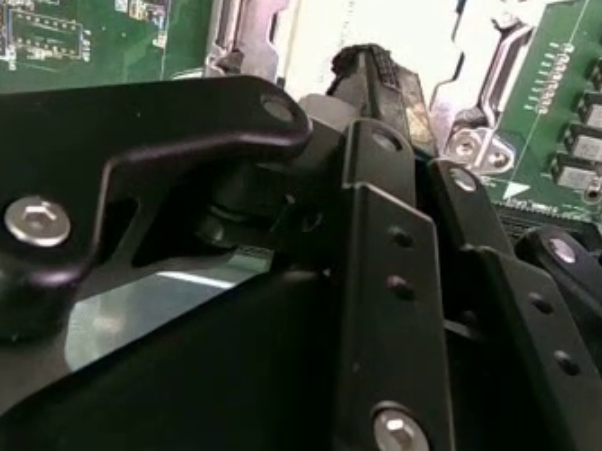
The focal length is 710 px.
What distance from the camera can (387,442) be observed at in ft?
0.217

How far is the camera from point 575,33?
18.4cm

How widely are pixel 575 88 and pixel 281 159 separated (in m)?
0.119

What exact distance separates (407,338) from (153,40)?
0.144 metres

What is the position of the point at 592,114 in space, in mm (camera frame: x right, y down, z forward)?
(80, -31, 191)

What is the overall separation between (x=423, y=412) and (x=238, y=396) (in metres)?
0.018

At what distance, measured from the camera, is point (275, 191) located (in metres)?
0.112

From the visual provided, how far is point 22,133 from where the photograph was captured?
0.084 metres

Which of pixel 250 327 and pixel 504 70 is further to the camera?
pixel 504 70

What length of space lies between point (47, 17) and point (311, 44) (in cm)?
7.5

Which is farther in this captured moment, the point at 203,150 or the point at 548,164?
the point at 548,164

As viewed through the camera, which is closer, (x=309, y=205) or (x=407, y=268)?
(x=407, y=268)

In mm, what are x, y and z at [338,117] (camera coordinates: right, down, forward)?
(7, -20, 134)

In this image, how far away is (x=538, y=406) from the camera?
80mm

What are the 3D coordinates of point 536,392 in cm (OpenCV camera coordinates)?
(2.6, 1.9, 8.1)

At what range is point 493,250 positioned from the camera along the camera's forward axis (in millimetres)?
105

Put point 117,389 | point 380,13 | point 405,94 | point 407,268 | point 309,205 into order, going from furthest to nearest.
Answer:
point 380,13 > point 405,94 > point 309,205 > point 407,268 > point 117,389

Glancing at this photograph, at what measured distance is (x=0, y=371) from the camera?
0.073 meters

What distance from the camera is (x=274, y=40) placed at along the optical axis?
0.185 metres

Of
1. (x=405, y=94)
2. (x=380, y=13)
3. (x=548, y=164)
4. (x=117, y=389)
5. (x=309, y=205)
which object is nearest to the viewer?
(x=117, y=389)

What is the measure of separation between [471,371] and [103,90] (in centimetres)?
6.1

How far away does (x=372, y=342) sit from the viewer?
7.6 centimetres
